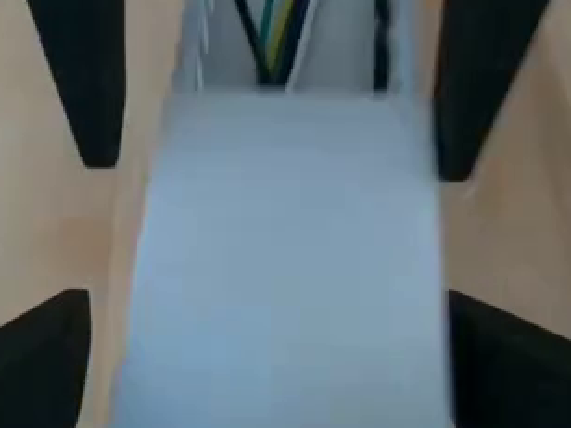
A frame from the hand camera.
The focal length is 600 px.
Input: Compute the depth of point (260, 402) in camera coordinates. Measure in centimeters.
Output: 8.7
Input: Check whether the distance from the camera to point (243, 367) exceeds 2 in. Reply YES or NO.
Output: YES.
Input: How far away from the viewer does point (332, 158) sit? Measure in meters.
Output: 0.105
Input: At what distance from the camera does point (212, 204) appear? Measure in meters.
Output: 0.101
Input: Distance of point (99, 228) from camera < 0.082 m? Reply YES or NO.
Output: NO.
